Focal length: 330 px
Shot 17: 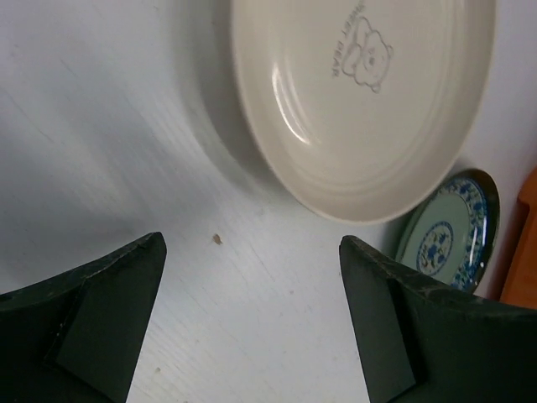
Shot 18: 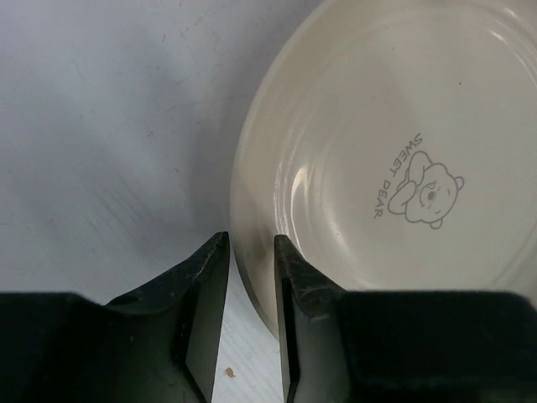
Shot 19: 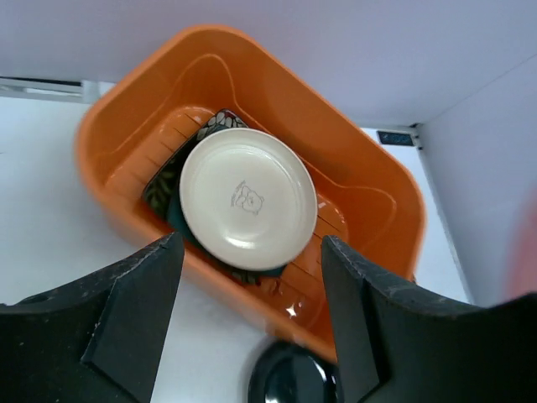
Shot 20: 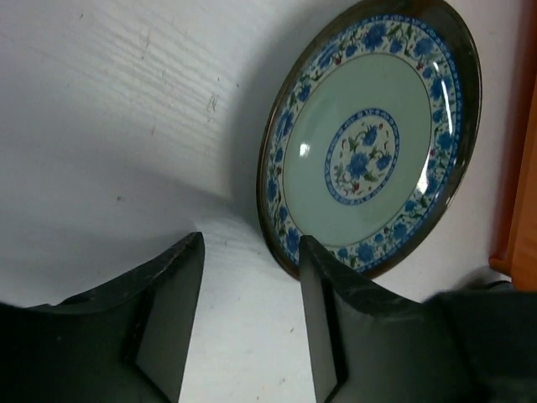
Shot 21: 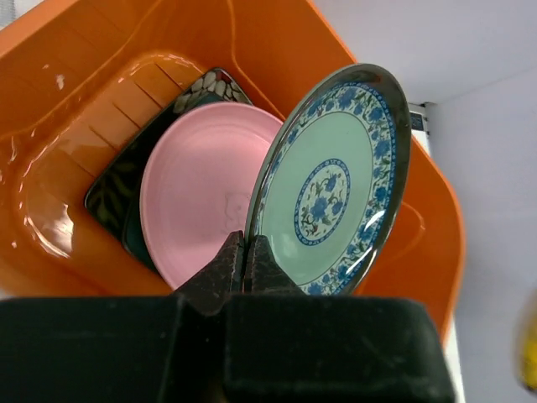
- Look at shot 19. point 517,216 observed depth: 0.625 meters.
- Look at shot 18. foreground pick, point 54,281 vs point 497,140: Point 54,281.
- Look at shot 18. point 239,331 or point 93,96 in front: Point 93,96.
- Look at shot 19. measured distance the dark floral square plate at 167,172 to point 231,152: 0.091 meters.
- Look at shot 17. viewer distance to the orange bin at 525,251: 0.355 meters.
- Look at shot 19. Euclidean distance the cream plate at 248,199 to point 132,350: 0.356 meters.
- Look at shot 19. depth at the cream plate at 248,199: 0.447 meters.
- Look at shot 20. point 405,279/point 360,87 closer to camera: Point 360,87.
